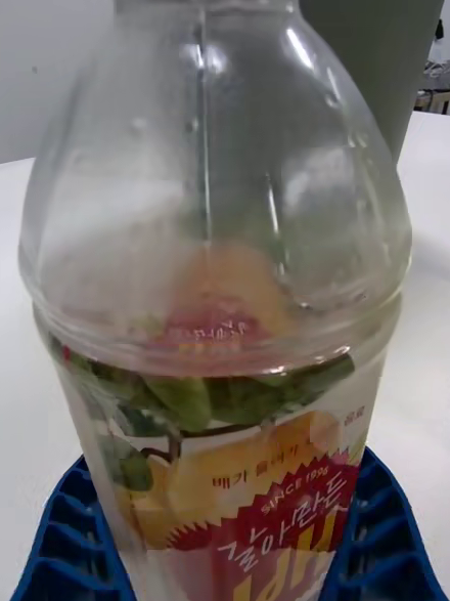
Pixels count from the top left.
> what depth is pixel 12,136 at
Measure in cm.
83.3 cm, roughly.
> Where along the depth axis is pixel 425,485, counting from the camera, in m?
Around 0.185 m.
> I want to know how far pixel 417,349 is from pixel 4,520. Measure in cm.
Just about 25.5 cm.
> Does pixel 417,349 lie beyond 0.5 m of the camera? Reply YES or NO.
NO.
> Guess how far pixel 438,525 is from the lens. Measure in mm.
168 mm or so.
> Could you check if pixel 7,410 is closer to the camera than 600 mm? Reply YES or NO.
YES.
